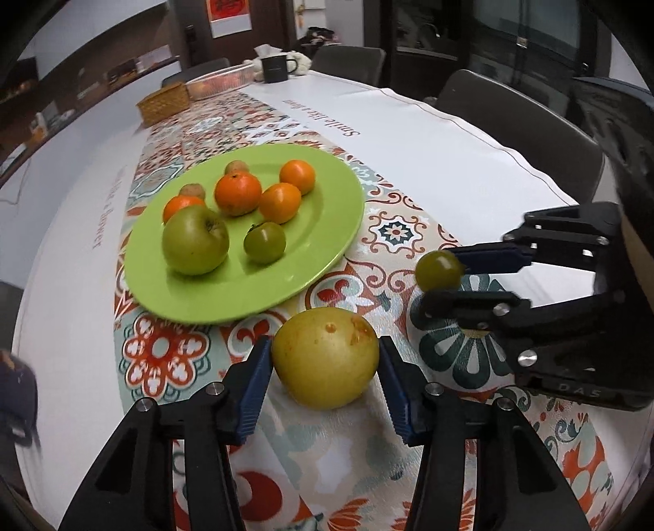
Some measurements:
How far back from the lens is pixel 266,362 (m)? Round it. 0.10 m.
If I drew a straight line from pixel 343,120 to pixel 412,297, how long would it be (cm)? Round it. 32 cm.
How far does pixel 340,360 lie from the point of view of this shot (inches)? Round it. 4 in.
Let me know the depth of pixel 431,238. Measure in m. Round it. 0.19 m.
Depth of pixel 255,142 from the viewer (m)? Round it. 0.31 m.
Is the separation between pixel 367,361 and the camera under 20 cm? Yes.
